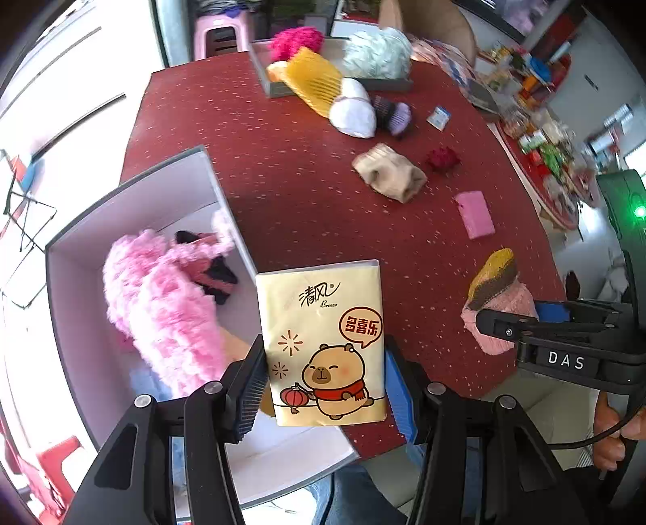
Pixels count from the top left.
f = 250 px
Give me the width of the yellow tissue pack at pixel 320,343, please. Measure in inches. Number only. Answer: 1.8
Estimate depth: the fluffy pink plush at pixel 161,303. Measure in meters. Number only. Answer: 0.139
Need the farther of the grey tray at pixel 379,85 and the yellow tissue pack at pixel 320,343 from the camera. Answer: grey tray
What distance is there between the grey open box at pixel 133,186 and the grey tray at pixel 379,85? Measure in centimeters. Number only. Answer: 40.4
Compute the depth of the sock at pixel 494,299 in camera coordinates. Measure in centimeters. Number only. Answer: 14.6
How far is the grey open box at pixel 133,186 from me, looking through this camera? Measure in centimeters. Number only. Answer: 15.1
